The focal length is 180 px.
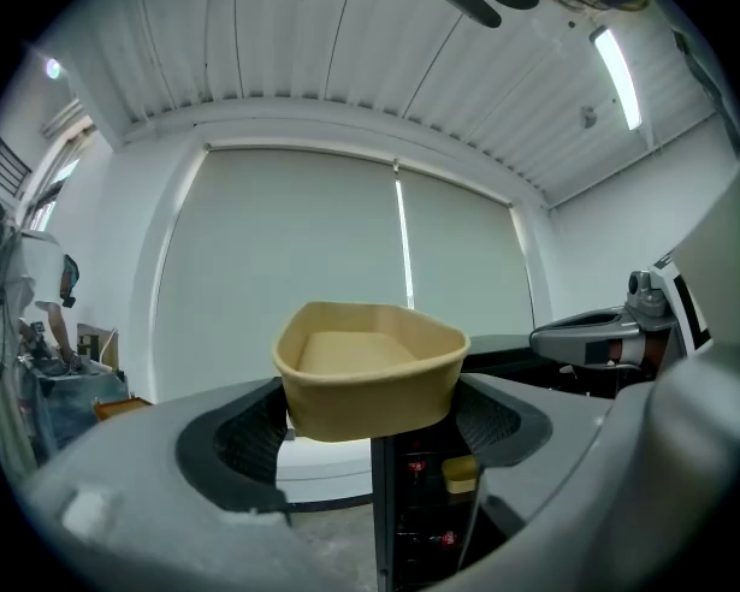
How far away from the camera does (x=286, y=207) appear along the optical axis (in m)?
1.111

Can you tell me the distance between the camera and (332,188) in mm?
1233

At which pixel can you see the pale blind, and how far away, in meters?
[344,264], 1.167 meters

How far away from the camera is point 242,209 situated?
1018 mm

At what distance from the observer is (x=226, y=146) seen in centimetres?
100.2

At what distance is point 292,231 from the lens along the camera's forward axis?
110.0cm

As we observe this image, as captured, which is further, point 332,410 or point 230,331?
point 230,331

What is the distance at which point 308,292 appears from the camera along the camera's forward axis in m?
1.074

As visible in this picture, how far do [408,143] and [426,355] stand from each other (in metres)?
1.850

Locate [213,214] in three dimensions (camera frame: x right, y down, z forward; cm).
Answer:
(-107.4, -55.5, 95.3)

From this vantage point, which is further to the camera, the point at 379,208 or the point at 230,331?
the point at 379,208

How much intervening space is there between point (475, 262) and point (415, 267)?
67.2cm

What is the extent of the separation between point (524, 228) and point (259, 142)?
9.624 feet

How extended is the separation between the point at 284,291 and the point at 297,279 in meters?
0.108

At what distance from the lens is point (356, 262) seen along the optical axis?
3.910ft

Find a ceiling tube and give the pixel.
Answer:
(616,76)

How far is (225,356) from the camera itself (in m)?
0.873

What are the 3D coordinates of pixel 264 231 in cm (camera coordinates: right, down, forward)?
(-68.8, -41.8, 104.5)

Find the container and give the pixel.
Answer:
(370, 370)

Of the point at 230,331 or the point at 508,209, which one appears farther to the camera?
the point at 508,209
